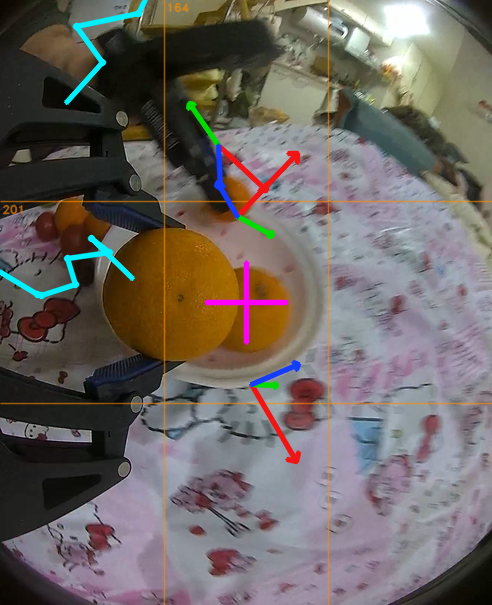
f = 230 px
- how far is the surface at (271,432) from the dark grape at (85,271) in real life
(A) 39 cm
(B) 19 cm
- B
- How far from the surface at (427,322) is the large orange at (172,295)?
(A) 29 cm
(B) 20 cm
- A
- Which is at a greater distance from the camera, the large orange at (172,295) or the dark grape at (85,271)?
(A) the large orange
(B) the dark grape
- B
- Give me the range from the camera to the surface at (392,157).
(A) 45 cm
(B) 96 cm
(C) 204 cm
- A
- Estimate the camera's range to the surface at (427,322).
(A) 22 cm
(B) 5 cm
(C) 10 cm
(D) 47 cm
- A
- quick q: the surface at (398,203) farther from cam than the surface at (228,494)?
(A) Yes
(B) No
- A
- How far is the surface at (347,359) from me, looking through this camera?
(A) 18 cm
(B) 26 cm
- A
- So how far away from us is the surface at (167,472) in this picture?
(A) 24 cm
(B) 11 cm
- B
